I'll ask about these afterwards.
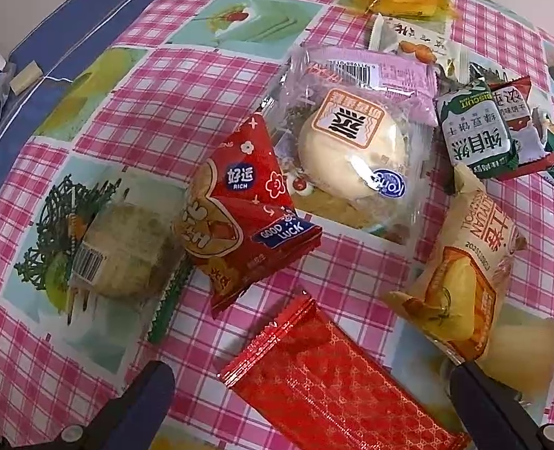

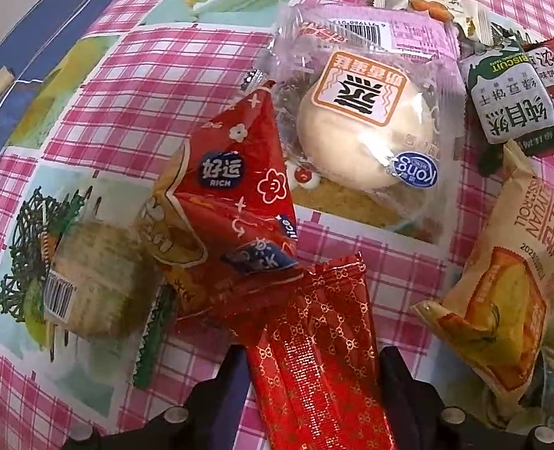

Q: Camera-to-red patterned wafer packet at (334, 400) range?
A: 10.5 centimeters
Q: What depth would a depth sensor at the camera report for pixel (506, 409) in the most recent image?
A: 10.3 centimeters
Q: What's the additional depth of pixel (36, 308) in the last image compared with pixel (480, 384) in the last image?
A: 3.3 centimeters
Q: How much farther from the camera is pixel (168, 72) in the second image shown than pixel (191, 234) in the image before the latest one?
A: 4.8 centimeters
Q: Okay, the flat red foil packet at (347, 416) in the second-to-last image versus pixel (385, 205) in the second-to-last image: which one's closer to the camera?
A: the flat red foil packet at (347, 416) in the second-to-last image
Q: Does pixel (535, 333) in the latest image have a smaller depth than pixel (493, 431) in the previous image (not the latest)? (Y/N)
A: N
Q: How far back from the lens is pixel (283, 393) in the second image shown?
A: 10.9 centimeters
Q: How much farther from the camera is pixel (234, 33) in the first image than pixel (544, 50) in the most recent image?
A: 13.3 centimeters
